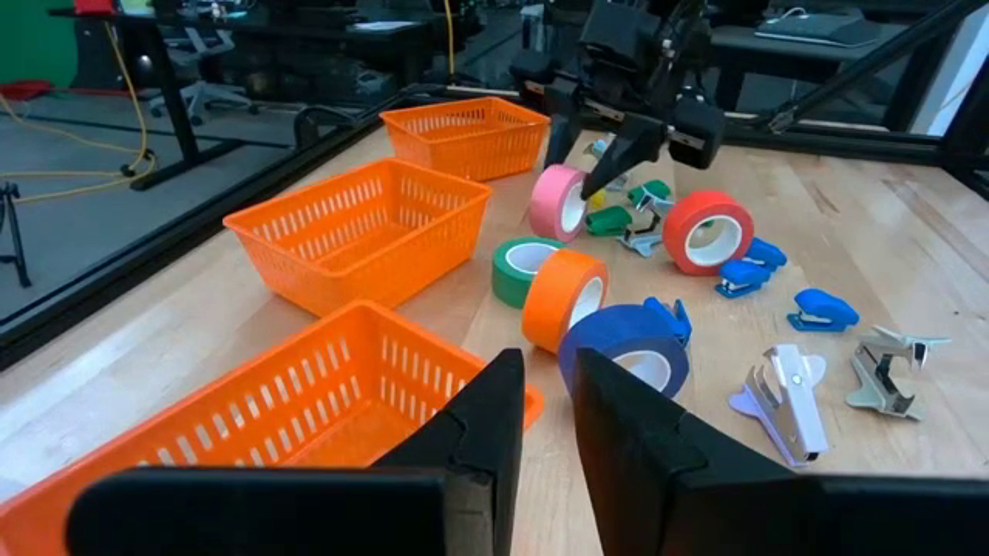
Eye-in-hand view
(1) If the robot collected items in top-down order as shown in the photo, which of the blue tape roll at [623, 329] or the pink tape roll at [558, 207] would be collected earlier?
Solution: The pink tape roll
(2) Is it correct to say that the pink tape roll at [558, 207] sits nearer to the camera than the blue tape roll at [623, 329]?
Solution: No
(3) Would the blue tape roll at [623, 329] need a longer hook than the pink tape roll at [558, 207] to pull it in to the camera?
Solution: No
